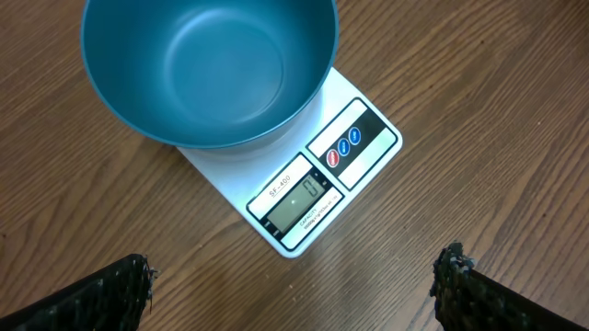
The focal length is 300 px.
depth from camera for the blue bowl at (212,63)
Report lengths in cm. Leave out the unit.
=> 25.7
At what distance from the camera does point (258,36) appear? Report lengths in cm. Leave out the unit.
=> 26.3
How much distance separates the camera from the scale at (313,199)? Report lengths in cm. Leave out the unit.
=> 25.8
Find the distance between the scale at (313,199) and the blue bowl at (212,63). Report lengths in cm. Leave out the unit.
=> 14.6
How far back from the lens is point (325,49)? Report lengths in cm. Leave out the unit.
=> 20.6
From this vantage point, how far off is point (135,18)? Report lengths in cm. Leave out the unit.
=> 22.6
